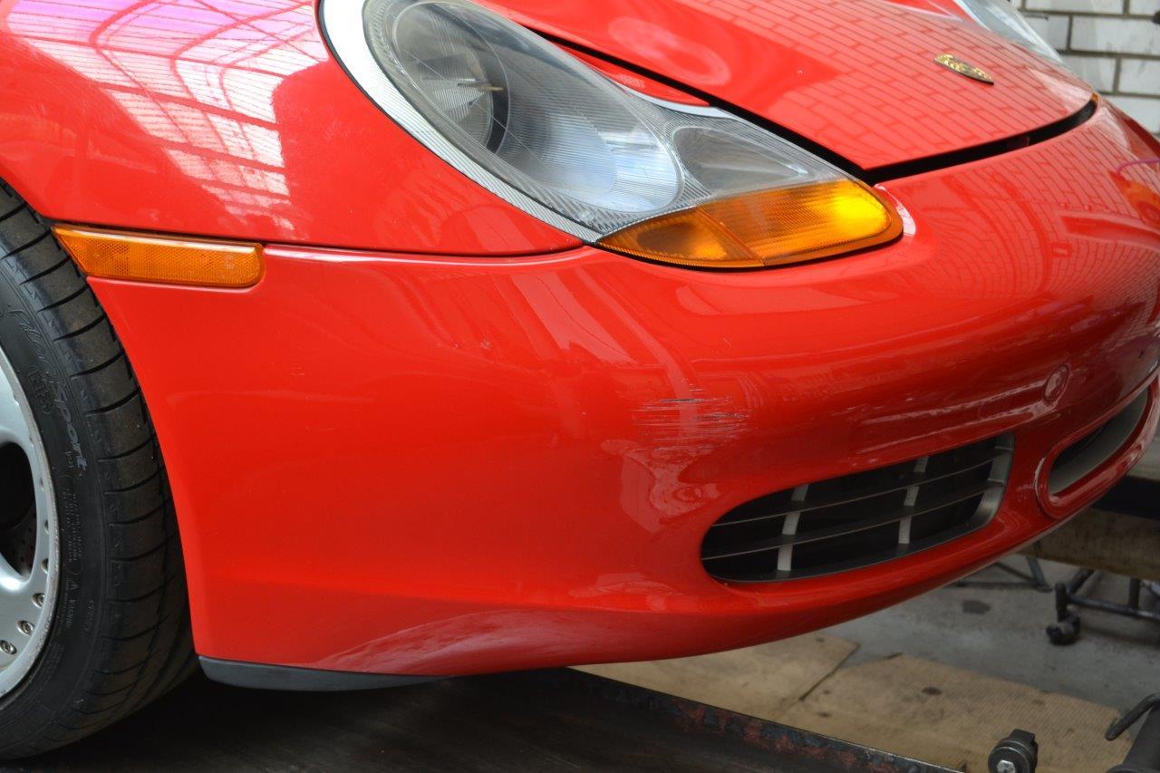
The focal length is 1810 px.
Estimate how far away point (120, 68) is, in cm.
175.2
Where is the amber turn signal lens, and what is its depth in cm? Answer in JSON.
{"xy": [766, 227], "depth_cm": 177.3}
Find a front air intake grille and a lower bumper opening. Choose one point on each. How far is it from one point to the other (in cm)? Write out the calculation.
Front air intake grille: pixel (858, 516), depth ≈ 185.0 cm
Lower bumper opening: pixel (1097, 447), depth ≈ 212.1 cm
Difference across the image ≈ 32.7 cm
Depth difference = 212.1 - 185.0 = 27.1 cm
Straight-line distance = √(difference across the image² + depth difference²) = √(32.7² + 27.1²) = 42.5 cm
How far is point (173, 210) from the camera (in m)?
1.72
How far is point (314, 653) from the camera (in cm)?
184.7
